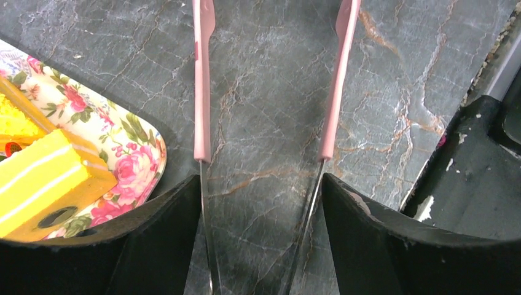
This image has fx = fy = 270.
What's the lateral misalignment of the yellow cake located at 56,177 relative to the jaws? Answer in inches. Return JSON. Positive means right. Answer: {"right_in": -3.8}
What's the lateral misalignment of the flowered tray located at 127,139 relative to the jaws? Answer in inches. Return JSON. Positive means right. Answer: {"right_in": -3.1}
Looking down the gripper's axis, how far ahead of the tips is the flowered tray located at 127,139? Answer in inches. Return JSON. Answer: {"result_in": 1.0}
